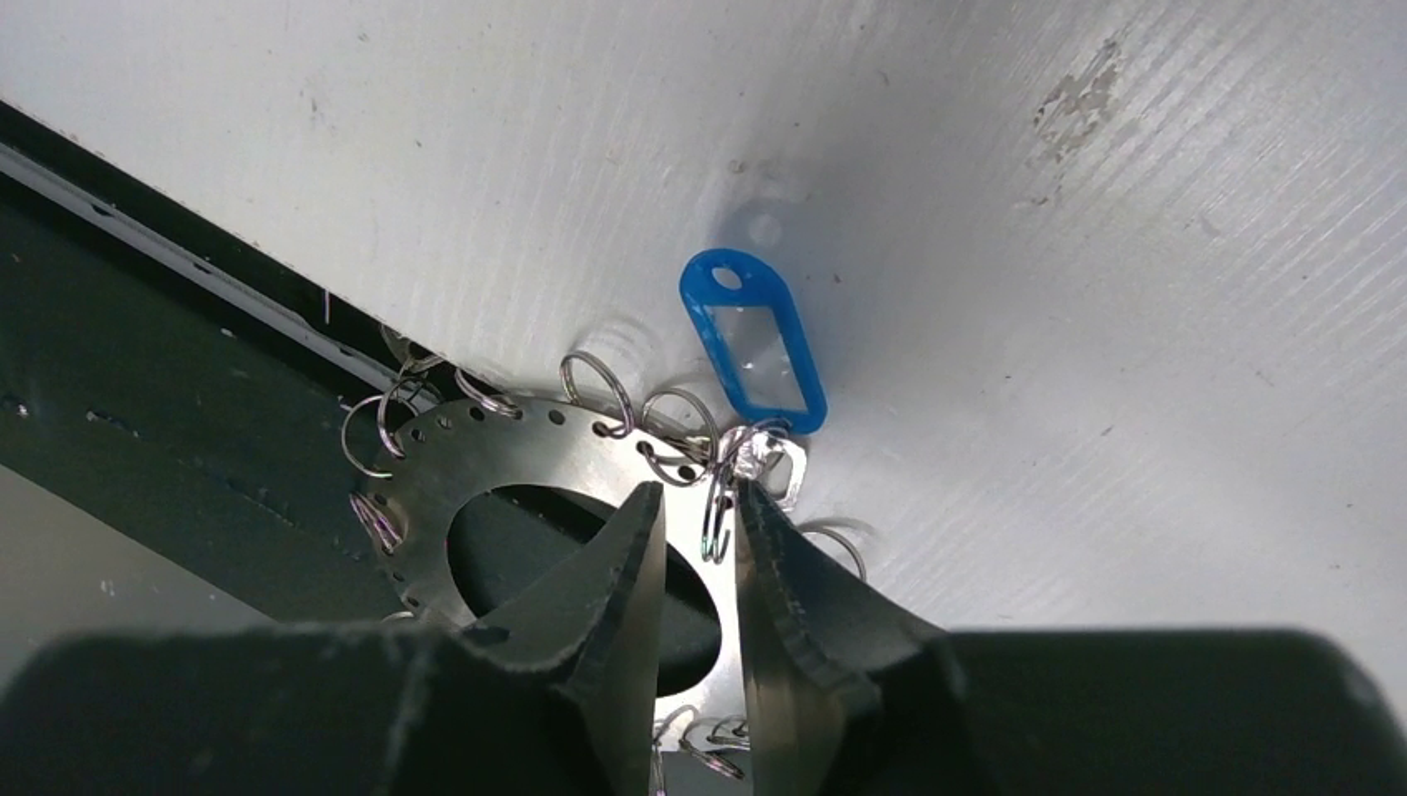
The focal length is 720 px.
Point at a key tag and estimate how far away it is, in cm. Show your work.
Pixel: (735, 294)
Opposite edges: (713, 248), (800, 433)
Size in the image = √((800 − 713)² + (433 − 248)²) = 204 px
True size ≈ 4.4 cm
Depth = focal length × true size ÷ size in the image = 720 × 4.4 ÷ 204 = 15.5 cm
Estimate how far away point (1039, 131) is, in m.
0.115
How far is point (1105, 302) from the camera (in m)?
0.126
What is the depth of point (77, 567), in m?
0.303
